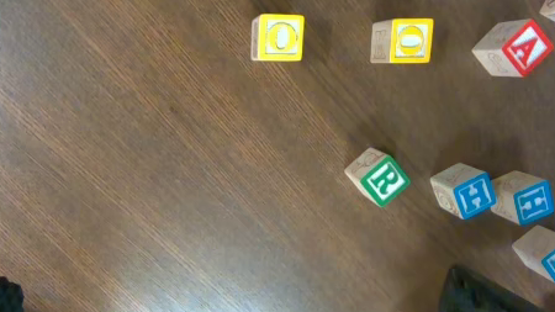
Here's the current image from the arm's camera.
**Is the block at [548, 253]'s pixel x-coordinate less than half the image width?**
no

**Horizontally in the camera view, the space between the block at [548, 253] and the cube at [403, 33] lies on which side of the cube at [403, 33], left or right?**
right

